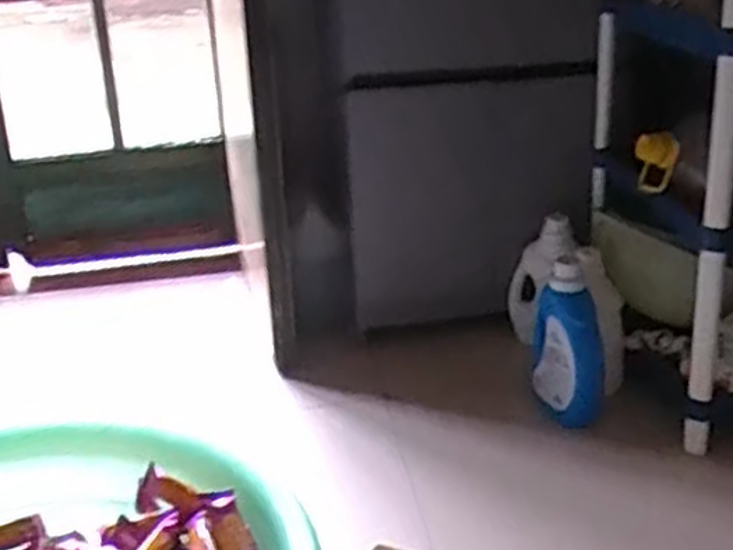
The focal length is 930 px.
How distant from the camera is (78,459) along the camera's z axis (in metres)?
0.873

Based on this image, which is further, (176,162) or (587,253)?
(176,162)

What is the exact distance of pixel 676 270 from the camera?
154.0 centimetres

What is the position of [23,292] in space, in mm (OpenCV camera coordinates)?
(-867, 42, 2412)

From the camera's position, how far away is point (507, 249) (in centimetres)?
185.1

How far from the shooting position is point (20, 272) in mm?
2434

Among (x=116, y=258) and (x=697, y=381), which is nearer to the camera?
(x=697, y=381)

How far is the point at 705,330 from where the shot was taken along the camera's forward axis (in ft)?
4.712

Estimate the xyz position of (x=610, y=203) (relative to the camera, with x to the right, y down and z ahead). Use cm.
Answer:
(47.6, -14.0, 178.0)

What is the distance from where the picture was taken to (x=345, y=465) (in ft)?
5.435

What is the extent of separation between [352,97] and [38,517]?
3.352 ft

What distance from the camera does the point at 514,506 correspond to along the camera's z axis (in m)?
1.560

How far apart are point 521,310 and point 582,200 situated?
25.4cm

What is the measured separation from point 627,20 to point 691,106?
0.190 meters

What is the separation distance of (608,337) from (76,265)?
4.689ft

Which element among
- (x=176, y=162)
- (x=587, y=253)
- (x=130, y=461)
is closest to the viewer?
(x=130, y=461)

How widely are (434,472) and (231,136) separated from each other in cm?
104.9

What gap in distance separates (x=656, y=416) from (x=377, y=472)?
1.612ft

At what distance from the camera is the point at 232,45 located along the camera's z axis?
7.312 ft

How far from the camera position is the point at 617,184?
176.1cm

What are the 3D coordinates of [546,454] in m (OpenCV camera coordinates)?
(0.315, 0.313, 1.624)

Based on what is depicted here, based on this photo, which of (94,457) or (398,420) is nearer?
(94,457)

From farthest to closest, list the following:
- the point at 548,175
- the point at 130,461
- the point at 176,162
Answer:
1. the point at 176,162
2. the point at 548,175
3. the point at 130,461
